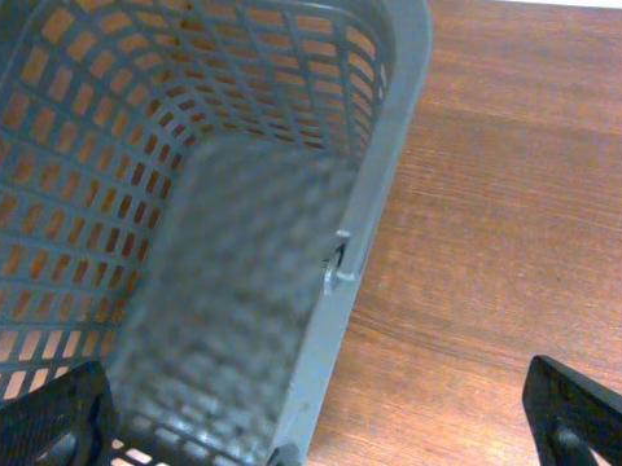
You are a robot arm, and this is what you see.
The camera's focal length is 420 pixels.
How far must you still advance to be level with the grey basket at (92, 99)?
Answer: 30.8 centimeters
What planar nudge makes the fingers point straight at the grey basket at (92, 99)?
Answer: 19.8 centimeters to the left / 1.8 centimeters up
